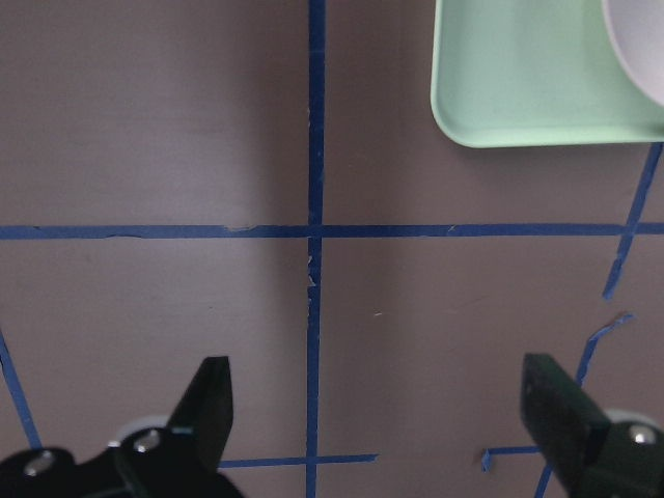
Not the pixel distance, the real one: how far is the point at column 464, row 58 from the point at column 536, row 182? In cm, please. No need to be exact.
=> About 10 centimetres apart.
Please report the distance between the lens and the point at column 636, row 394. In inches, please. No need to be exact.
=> It's 18 inches away.
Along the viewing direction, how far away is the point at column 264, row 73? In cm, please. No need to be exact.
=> Roughly 30 centimetres.
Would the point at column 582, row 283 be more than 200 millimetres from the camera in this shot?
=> Yes.
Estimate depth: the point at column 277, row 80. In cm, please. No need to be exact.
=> The depth is 30 centimetres.
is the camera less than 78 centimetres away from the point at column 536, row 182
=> Yes.
